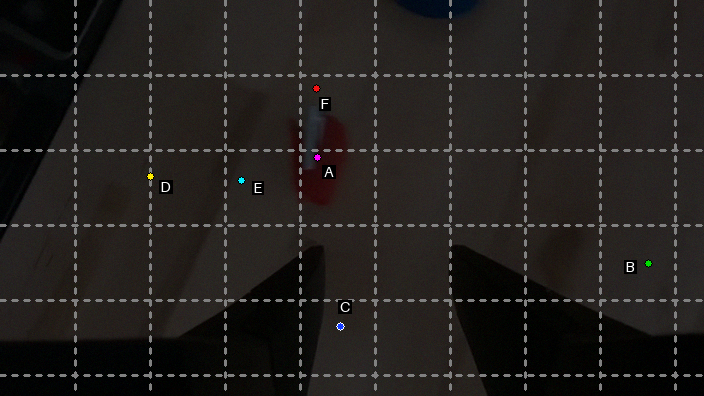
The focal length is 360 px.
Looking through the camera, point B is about 16.4 centimetres away.
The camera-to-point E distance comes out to 17.9 centimetres.
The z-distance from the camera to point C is 16.9 centimetres.
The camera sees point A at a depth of 16.3 centimetres.
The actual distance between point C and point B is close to 14.7 centimetres.
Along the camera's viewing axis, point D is 18.2 centimetres out.
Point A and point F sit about 4.3 centimetres from each other.
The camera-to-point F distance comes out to 18.3 centimetres.
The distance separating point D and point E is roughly 4.9 centimetres.
